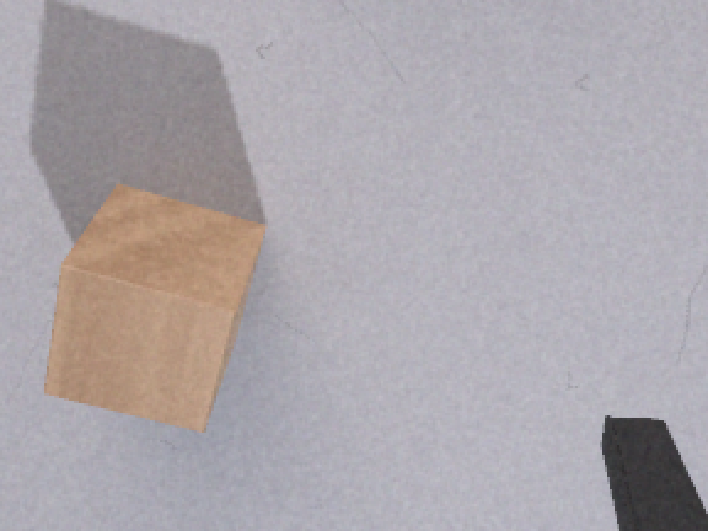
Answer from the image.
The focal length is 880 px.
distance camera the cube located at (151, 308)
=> About 13.7 centimeters.
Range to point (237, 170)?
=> Its depth is about 15.2 centimeters.
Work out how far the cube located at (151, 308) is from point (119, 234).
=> roughly 1.5 centimeters
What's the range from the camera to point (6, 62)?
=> Roughly 14.5 centimeters.
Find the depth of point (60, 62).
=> Its depth is about 14.4 centimeters.
